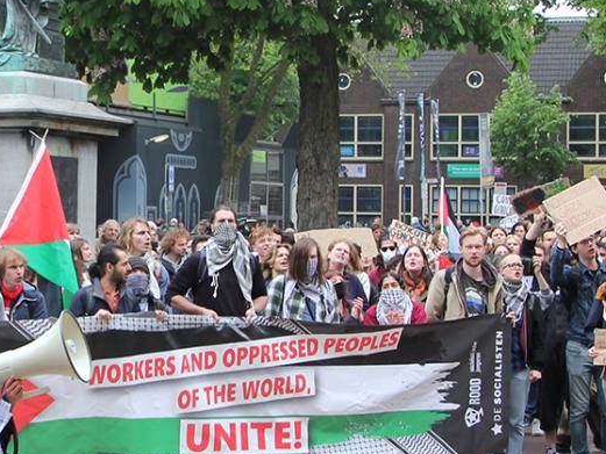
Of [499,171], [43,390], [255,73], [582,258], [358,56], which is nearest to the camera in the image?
[43,390]

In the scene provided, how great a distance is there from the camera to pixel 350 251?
537 inches

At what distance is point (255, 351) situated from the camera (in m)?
11.8

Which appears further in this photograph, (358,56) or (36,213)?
(358,56)

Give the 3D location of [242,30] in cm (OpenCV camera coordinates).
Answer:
(-79, -255, 2201)

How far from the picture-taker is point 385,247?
2089cm

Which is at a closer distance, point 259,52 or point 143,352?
point 143,352

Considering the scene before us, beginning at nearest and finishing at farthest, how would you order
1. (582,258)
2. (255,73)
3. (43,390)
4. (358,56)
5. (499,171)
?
1. (43,390)
2. (582,258)
3. (358,56)
4. (255,73)
5. (499,171)

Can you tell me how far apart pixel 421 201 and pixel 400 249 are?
5404 centimetres

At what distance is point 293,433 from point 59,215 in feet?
7.47

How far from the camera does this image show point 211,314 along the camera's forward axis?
11.7m

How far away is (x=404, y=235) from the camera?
1845 cm

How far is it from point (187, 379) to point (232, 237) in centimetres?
125

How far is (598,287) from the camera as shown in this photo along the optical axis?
13342mm

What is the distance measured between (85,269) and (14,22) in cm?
346

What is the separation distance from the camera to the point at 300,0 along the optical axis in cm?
2168

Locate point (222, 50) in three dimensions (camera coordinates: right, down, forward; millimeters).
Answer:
(-1113, -2453, 23501)

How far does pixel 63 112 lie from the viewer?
16.3 meters

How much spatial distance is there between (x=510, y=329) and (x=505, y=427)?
29.6 inches

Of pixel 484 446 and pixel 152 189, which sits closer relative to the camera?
pixel 484 446

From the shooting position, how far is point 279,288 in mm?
12421

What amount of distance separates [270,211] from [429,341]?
156 ft

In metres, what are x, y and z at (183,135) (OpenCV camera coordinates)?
(-3.05, -2.34, 43.16)
